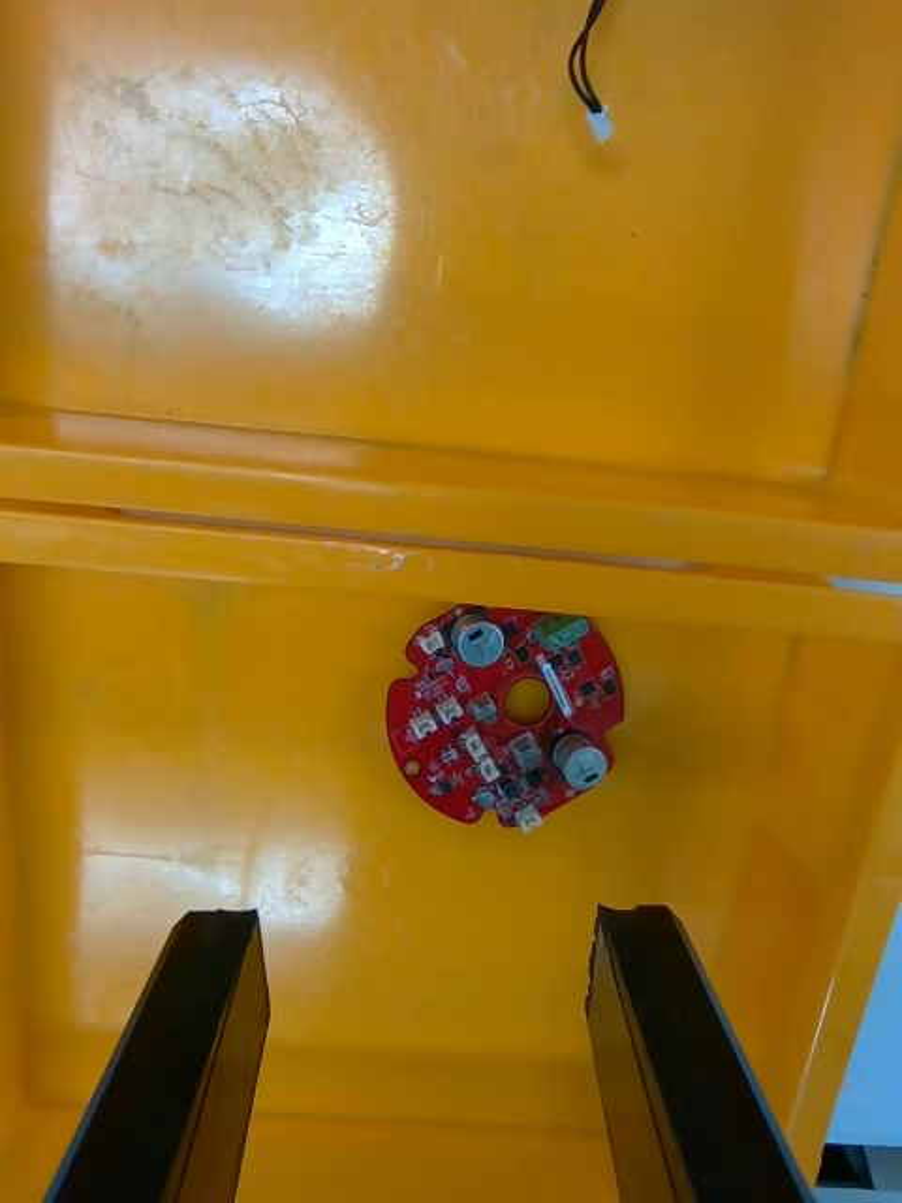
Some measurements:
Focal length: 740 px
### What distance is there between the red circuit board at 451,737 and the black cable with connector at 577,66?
22.0 cm.

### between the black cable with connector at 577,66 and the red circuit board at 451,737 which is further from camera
The red circuit board.

